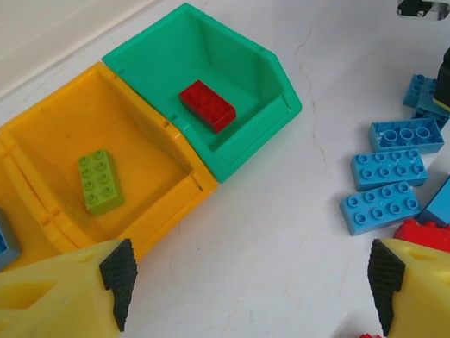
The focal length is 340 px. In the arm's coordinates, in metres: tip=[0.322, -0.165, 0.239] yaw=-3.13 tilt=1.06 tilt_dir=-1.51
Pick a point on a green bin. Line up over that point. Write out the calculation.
Green bin: pixel (266, 84)
Going straight down, the gripper lands at: (278, 329)
Error right in the image ≈ 0.003 m
Error up in the image ≈ 0.225 m
Image right, in the arm's axes = (cos(yaw), sin(yaw)) = (cos(-3.13), sin(-3.13)) = (-1.000, -0.012)
Image up, in the arm's axes = (-sin(yaw), cos(yaw)) = (0.012, -1.000)
Move = error right * image right + error up * image up = 0.003 * (-1.000, -0.012) + 0.225 * (0.012, -1.000) = (0.000, -0.225) m
New position = tip + move = (0.322, -0.165) + (0.000, -0.225) = (0.322, -0.390) m
Distance to move = sqrt(0.000^2 + (-0.225)^2) = 0.225 m
Lined up already (within 0.02 m)? 0.225 >= 0.02, so no
